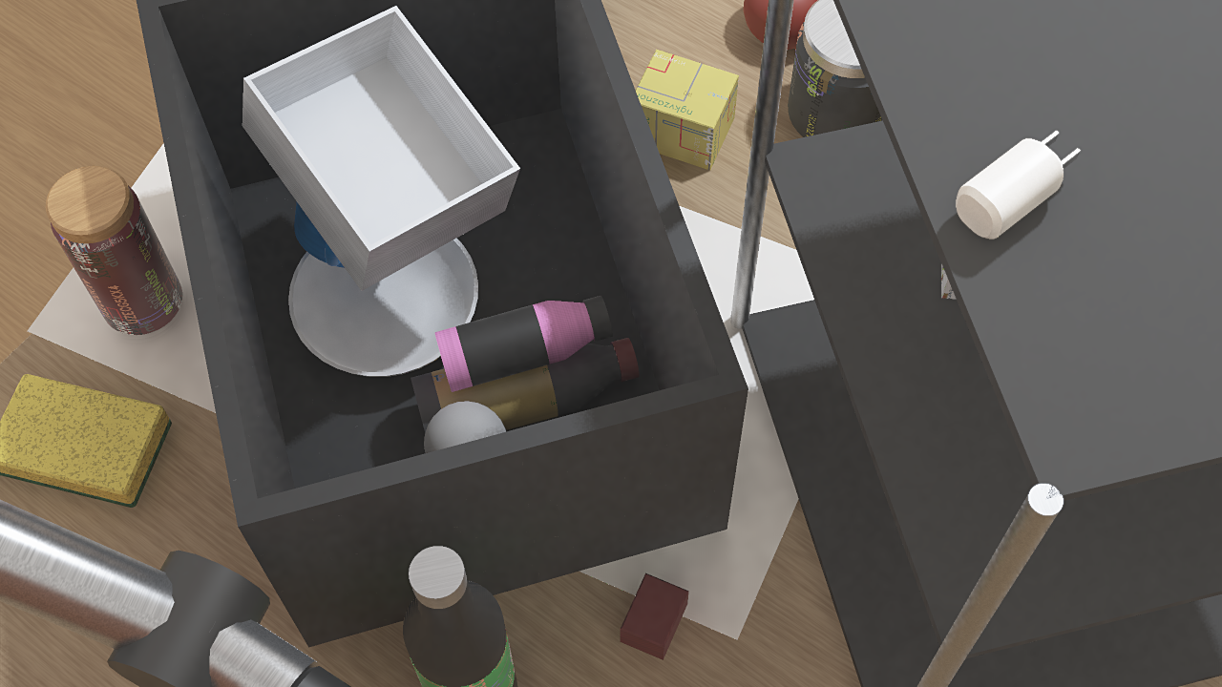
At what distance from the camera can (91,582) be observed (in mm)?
838

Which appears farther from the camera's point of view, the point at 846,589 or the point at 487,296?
the point at 487,296

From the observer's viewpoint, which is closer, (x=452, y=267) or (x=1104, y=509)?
(x=1104, y=509)

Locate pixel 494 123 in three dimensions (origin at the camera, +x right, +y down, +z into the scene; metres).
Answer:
(-0.095, -0.179, 1.263)

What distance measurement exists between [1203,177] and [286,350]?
2.275 ft

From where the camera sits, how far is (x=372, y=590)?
1005 millimetres

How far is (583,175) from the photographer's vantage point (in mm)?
1240

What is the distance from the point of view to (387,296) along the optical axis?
118.4 cm

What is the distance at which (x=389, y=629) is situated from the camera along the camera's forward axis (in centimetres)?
106.6

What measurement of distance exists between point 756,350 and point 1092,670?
1.063 feet

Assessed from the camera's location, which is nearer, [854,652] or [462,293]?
[854,652]

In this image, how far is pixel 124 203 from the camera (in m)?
1.062

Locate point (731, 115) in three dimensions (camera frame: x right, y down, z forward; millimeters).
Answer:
(97, -183, 1253)

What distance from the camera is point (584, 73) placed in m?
1.108

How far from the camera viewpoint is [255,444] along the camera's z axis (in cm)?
93.6

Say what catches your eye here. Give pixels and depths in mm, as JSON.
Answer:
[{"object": "jar", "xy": [114, 249], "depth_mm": 1072}, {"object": "sponge", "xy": [80, 440], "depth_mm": 1108}]

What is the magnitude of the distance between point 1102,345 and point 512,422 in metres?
0.523

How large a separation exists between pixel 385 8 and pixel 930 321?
458 mm
